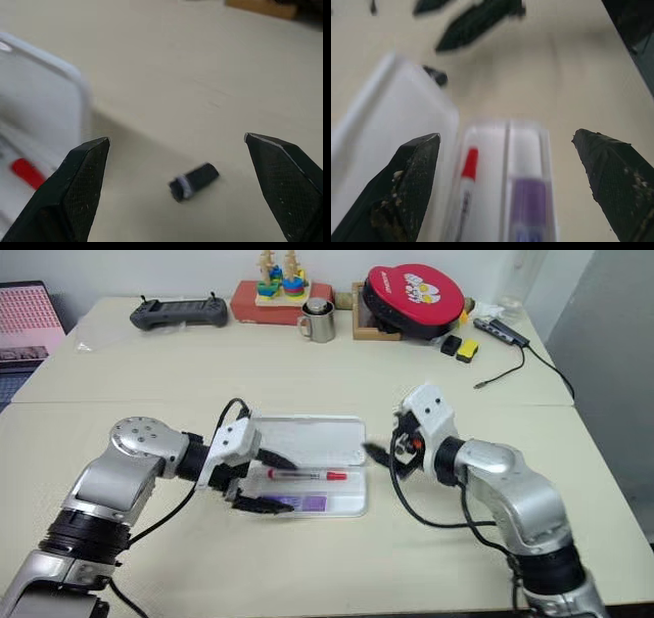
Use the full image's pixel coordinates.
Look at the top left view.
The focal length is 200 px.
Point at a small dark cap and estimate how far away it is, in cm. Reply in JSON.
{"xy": [194, 180], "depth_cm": 15.5}
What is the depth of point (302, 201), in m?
0.062
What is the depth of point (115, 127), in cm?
20.0
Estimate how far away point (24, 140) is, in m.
0.183
